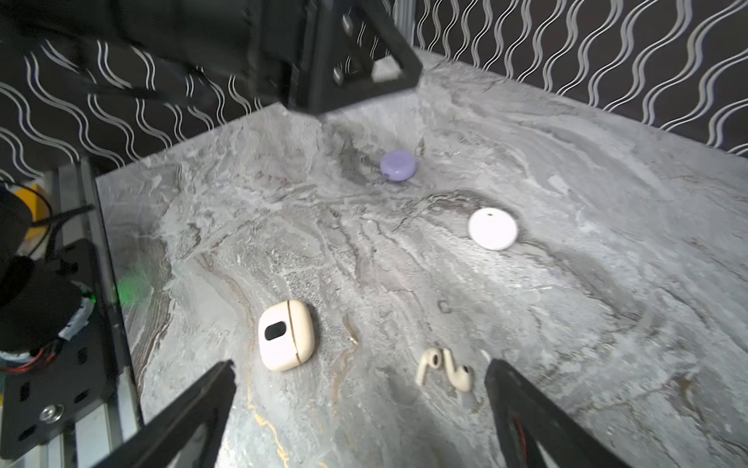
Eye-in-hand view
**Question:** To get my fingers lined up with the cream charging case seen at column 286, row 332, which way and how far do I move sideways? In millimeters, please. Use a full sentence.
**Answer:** Lining my fingers up with the cream charging case seen at column 286, row 332 takes a sideways move of 59 millimeters to the left.

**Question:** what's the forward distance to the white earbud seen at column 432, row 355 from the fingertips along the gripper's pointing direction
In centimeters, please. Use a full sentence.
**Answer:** The approach-axis offset between the TCP and the white earbud seen at column 432, row 355 is 8.4 centimeters.

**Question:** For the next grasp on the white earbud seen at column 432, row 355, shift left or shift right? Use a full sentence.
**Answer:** Relative to the gripper, the white earbud seen at column 432, row 355 is on the right.

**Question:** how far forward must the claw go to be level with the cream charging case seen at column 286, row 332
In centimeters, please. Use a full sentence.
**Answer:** Ignoring sideways offset, the cream charging case seen at column 286, row 332 is ahead of the fingertips along the gripper's pointing direction by 9.7 centimeters.

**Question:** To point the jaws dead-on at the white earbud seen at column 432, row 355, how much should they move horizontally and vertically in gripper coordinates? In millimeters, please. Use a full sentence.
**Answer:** To center the white earbud seen at column 432, row 355 on the tool axis, the gripper moves 60 millimeters to the right and 94 millimeters down.

